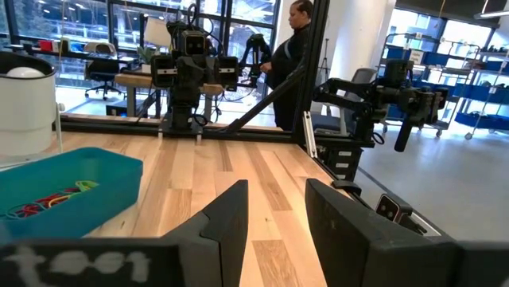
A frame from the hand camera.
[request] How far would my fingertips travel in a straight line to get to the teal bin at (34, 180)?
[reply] 17.0 inches
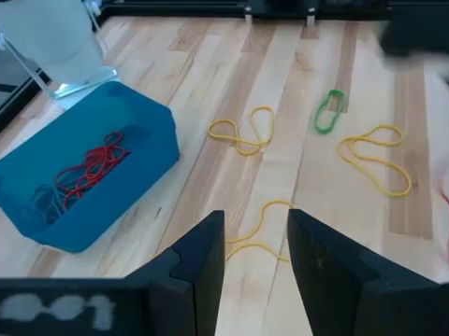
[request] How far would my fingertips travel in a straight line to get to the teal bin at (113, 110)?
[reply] 13.6 inches
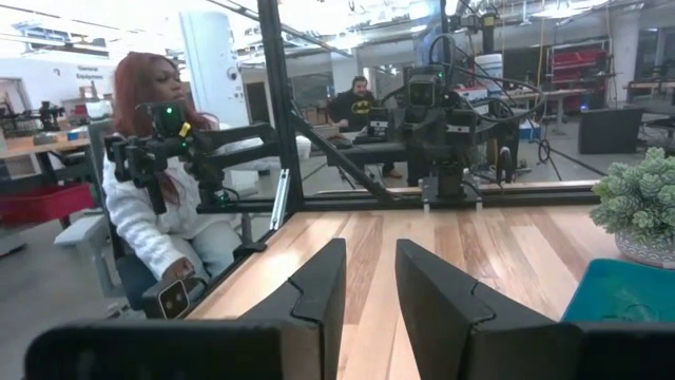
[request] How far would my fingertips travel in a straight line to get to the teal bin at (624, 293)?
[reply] 14.3 inches
